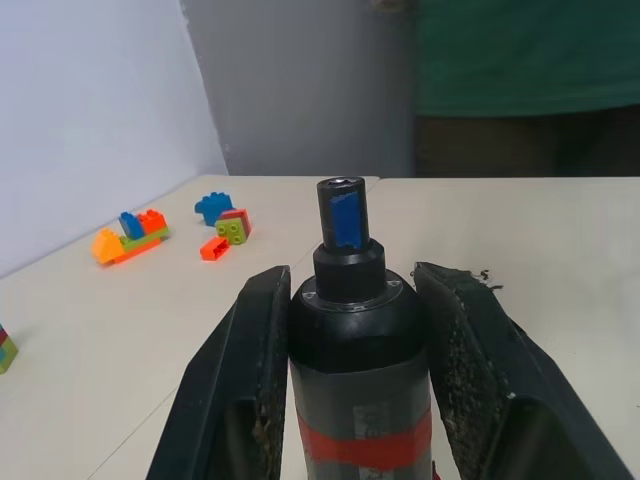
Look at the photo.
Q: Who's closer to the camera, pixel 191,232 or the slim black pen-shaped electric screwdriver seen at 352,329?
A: Closer: the slim black pen-shaped electric screwdriver seen at 352,329
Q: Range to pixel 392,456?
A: It's roughly 8.6 cm from the lens.
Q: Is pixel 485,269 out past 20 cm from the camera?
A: yes
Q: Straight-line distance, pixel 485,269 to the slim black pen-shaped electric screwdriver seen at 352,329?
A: About 29.5 cm.
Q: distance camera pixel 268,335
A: Pixel 268,335 sits about 6.8 cm away.
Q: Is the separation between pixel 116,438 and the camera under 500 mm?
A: yes
